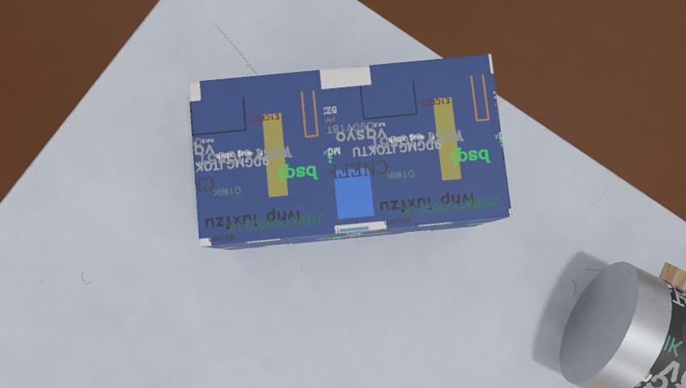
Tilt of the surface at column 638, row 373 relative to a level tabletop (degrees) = 30
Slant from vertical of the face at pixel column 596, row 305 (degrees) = 0
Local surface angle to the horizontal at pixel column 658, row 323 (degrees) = 14
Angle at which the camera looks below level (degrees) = 83
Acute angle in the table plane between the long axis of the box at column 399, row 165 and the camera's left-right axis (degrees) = 6
